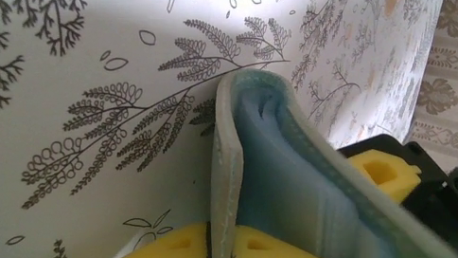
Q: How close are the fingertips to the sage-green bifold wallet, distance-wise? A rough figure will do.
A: The sage-green bifold wallet is located 2 cm from the end effector's fingertips.
